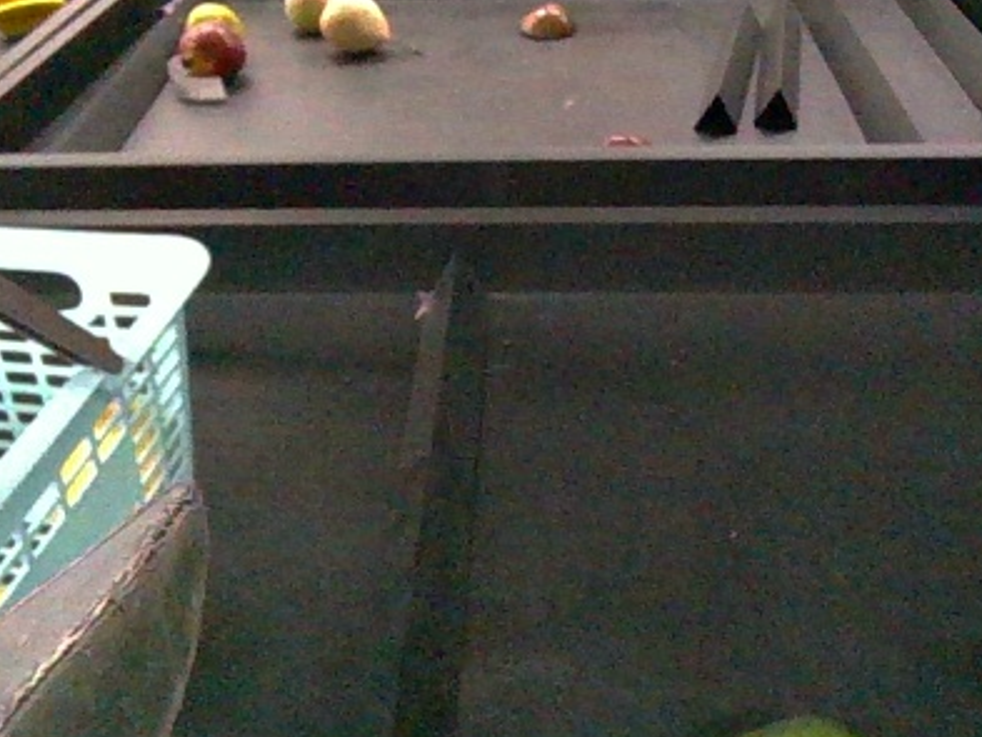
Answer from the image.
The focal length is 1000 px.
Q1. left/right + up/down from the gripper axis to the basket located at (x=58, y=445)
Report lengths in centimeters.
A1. Move the gripper 22.1 cm left and 20.7 cm down.

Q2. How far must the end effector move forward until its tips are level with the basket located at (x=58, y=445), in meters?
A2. The basket located at (x=58, y=445): 0.274 m.

